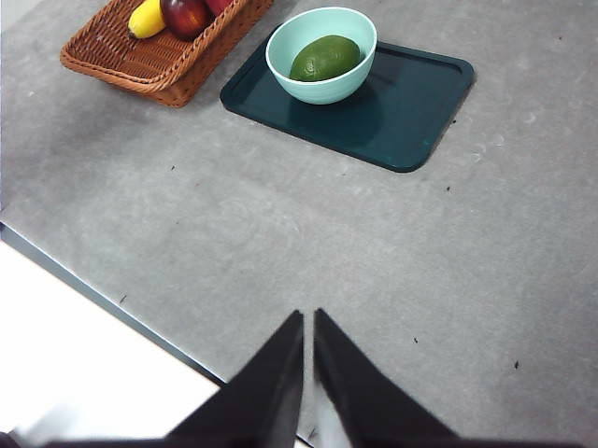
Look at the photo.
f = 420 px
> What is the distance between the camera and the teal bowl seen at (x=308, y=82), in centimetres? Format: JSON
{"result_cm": 42.3}
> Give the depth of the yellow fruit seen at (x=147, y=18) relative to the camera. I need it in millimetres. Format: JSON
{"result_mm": 559}
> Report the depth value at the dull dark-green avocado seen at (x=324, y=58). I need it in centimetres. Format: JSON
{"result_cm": 44.5}
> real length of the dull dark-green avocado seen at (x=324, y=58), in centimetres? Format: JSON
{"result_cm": 7.6}
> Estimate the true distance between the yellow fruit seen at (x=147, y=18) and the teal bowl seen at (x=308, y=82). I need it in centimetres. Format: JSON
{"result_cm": 28.3}
